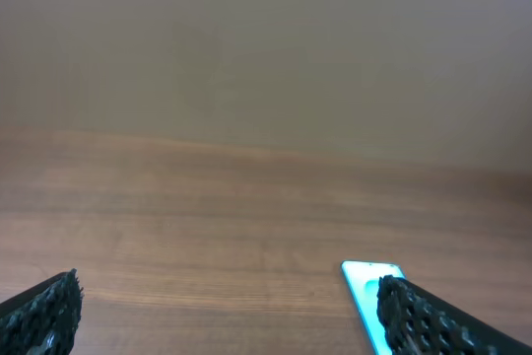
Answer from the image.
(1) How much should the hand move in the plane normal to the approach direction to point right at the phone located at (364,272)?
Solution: 5.7 in to the right, 7.1 in down
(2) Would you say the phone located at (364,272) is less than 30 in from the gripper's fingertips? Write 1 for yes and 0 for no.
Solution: 1
